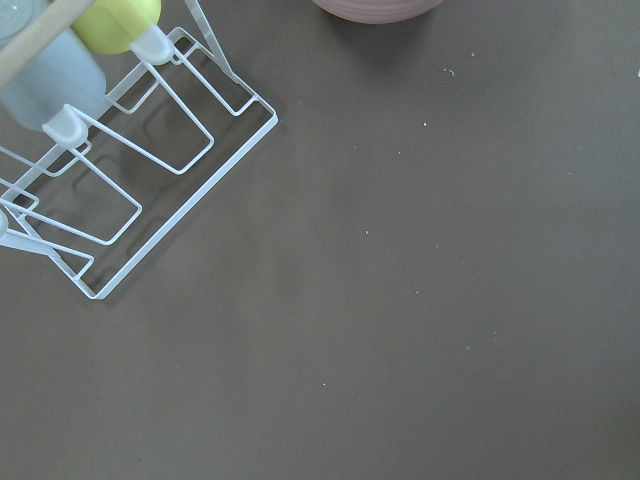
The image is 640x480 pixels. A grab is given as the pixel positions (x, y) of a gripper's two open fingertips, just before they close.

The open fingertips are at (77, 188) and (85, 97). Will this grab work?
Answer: Yes

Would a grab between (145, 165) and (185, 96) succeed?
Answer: No

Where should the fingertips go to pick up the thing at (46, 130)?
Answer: [[68, 172], [115, 114]]

